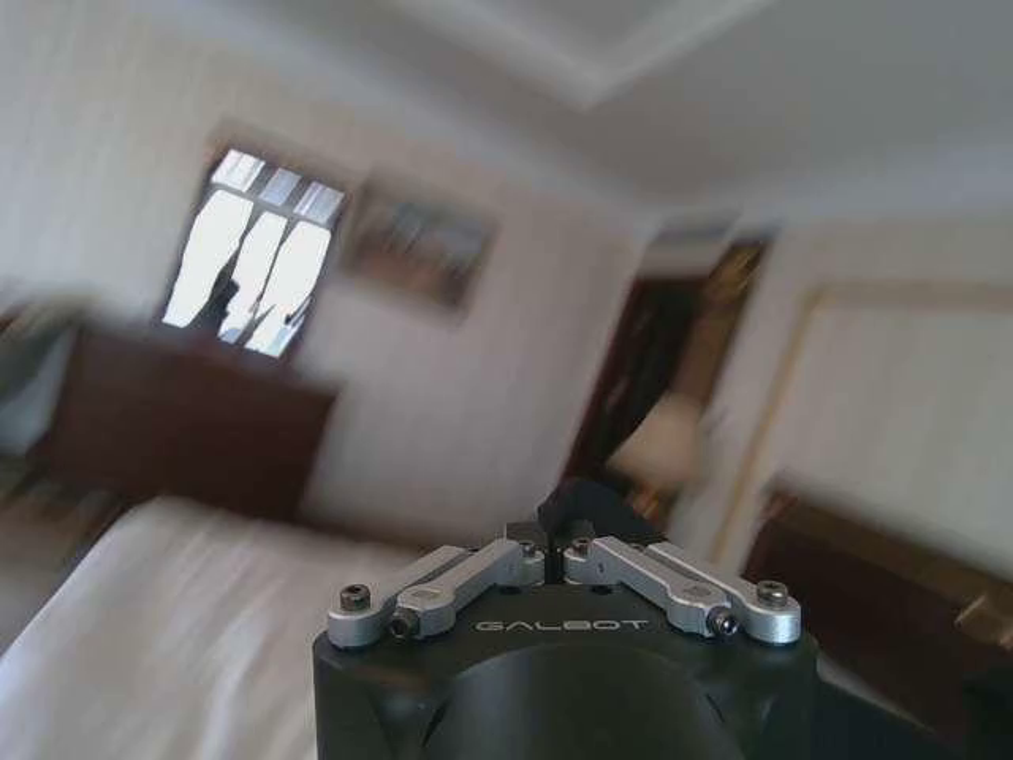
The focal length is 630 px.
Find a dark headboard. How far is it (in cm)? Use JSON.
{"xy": [912, 618], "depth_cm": 175.6}
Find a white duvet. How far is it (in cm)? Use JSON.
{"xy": [166, 653], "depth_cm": 104.8}
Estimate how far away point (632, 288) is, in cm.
378.9
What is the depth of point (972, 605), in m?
1.625
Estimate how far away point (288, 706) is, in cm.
99.7
